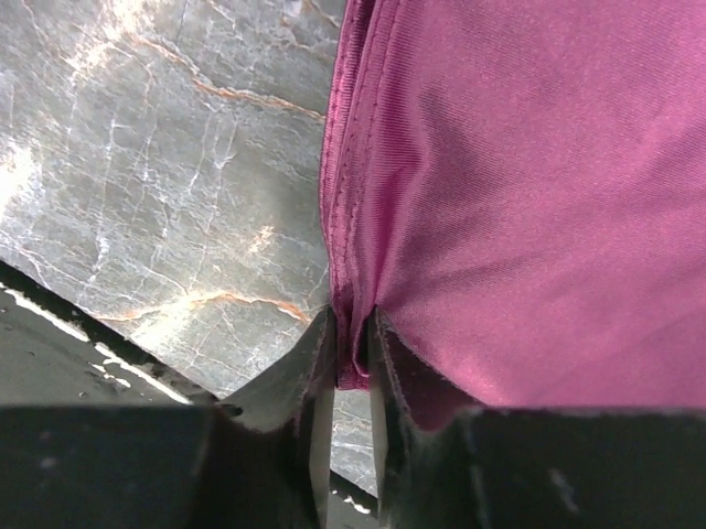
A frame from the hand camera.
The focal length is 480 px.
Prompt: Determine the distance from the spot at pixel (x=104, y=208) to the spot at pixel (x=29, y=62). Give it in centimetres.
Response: 3.8 cm.

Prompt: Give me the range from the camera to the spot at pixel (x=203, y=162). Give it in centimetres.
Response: 12.4 cm.

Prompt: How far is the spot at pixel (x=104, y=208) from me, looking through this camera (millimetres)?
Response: 130 mm.

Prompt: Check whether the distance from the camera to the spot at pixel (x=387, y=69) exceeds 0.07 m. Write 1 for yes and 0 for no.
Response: 1

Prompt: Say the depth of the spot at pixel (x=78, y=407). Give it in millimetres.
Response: 35 mm.

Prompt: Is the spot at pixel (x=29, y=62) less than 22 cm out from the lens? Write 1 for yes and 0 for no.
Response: 1

